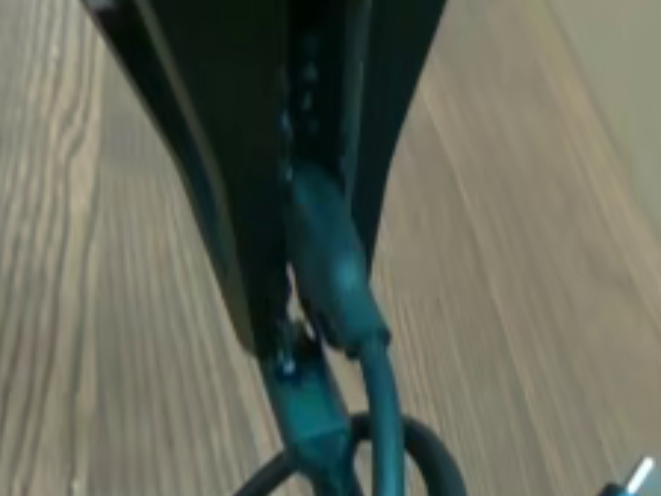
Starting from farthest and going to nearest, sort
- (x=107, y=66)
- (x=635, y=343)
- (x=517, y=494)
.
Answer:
1. (x=635, y=343)
2. (x=107, y=66)
3. (x=517, y=494)

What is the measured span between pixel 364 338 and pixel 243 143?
3.1 centimetres

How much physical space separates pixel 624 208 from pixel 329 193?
0.548m

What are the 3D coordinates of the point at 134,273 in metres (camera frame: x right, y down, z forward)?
(-0.081, 0.011, 0.412)

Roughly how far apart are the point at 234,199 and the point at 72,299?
26.8 cm

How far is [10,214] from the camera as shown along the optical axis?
0.404 meters

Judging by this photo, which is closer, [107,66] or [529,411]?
[529,411]

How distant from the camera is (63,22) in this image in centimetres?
50.4

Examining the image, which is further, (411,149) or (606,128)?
(606,128)

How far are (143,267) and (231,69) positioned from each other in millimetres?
299

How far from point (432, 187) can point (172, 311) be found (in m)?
0.203

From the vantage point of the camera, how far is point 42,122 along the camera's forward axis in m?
0.447

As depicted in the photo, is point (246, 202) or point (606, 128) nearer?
point (246, 202)

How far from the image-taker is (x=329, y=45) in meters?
0.134

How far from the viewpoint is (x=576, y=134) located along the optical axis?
69.2 cm

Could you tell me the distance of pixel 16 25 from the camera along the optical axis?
0.486 metres

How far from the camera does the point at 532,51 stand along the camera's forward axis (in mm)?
752

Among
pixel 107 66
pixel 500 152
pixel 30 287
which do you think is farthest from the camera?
pixel 500 152

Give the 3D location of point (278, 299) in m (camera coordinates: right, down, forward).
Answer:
(-0.007, 0.008, 0.146)

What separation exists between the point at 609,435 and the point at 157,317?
0.237 m

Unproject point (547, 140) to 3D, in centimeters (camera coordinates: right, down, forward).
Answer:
(15.3, -7.5, 66.3)

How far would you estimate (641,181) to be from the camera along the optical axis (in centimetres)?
67.5

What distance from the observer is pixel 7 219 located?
0.402 m
